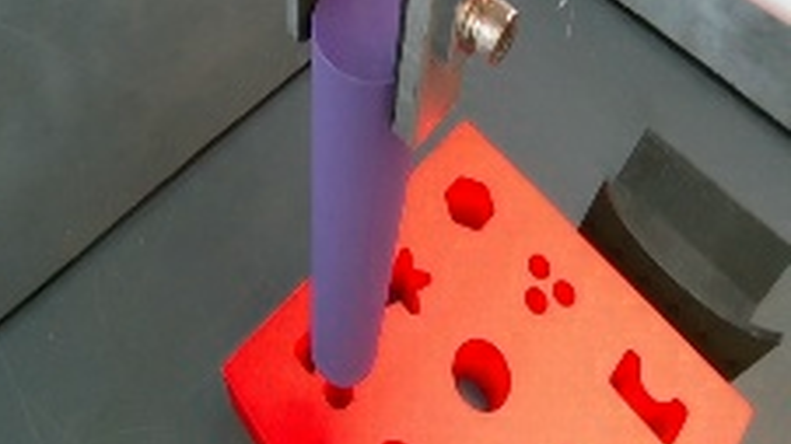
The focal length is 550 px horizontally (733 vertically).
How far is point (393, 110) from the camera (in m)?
0.152
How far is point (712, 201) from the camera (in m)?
0.411
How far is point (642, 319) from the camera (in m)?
0.348
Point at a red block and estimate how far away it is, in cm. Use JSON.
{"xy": [302, 424], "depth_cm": 31.4}
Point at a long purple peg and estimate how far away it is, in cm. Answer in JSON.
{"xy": [344, 208], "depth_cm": 18.0}
